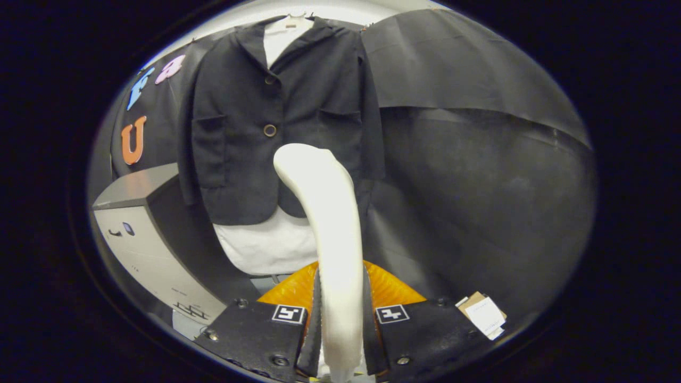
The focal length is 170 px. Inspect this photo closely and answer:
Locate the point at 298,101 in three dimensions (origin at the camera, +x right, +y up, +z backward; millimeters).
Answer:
(-88, 198, -265)

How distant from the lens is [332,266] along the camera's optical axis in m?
0.11

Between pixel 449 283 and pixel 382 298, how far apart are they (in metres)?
0.66

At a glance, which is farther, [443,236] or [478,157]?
[443,236]

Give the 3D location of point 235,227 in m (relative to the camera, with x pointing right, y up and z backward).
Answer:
(-0.217, -0.076, -0.283)

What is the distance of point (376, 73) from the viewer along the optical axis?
557mm

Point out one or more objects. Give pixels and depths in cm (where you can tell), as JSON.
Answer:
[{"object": "dark buttoned jacket", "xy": [277, 122], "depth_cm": 26.0}, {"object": "grey cabinet", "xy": [143, 234]}, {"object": "white garment steamer", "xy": [329, 223]}, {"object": "white shirt", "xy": [268, 245], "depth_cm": 32.0}]

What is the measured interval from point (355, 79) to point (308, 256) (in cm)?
47.2

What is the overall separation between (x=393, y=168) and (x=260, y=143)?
1.724ft

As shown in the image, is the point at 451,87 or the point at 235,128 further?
the point at 451,87

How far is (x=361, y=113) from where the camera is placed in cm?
34.2

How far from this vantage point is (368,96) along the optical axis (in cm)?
33.6

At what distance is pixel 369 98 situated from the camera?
34.0cm

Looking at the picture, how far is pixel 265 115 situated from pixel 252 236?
26.9cm

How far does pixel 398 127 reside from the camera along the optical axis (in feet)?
1.88

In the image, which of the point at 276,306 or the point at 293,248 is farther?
the point at 293,248

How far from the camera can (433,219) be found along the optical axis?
547mm

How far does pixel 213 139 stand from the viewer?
22.0cm
